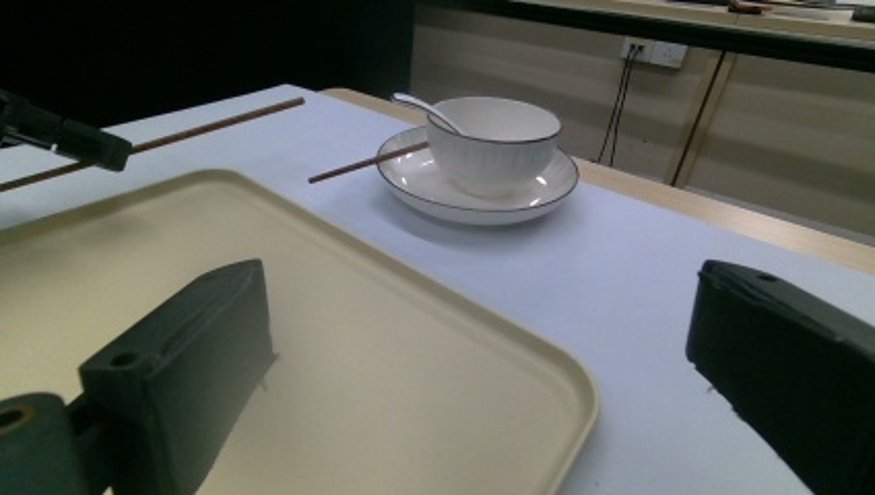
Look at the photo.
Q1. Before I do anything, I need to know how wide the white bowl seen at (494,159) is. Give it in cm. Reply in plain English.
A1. Something like 10.1 cm.

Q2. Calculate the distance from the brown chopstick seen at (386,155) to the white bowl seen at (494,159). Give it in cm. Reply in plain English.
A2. It comes to 11.1 cm.

